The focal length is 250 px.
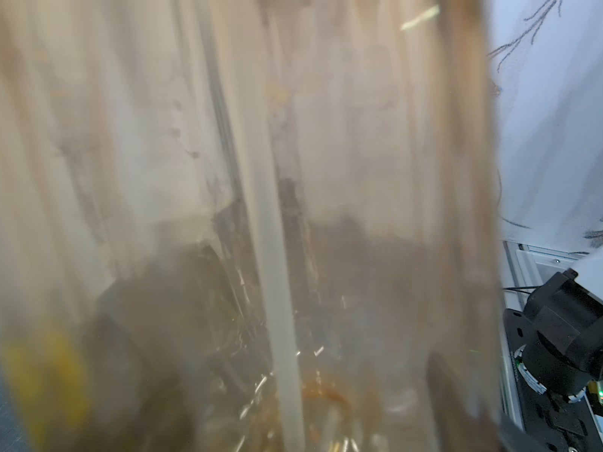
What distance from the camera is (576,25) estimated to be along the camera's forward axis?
386 millimetres

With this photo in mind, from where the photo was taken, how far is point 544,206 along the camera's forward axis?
0.520m

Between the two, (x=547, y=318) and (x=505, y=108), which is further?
(x=505, y=108)

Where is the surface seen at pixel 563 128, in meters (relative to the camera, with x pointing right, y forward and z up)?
(0.487, 0.448, 0.170)

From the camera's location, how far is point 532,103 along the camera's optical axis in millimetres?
449

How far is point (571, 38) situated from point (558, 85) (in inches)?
2.55

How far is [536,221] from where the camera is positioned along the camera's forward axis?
538 millimetres

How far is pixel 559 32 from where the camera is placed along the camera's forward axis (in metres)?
0.395

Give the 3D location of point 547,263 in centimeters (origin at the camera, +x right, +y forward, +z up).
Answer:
(52.0, 51.5, -7.5)

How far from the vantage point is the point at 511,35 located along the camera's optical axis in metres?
0.417

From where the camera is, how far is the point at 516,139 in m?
0.482

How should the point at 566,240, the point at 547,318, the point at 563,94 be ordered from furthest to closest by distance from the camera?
the point at 566,240
the point at 563,94
the point at 547,318

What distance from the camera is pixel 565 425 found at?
0.908 feet

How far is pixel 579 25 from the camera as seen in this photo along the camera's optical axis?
0.384 m

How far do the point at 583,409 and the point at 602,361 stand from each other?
0.084m

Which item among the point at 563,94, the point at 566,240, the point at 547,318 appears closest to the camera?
the point at 547,318

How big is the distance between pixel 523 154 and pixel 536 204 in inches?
4.43

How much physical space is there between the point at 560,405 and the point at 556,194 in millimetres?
407

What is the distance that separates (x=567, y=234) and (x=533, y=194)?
12.1 centimetres

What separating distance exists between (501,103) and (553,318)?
1.277 ft

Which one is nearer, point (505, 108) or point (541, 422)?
point (541, 422)

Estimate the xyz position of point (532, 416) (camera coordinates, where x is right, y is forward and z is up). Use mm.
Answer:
(278, 295, -214)
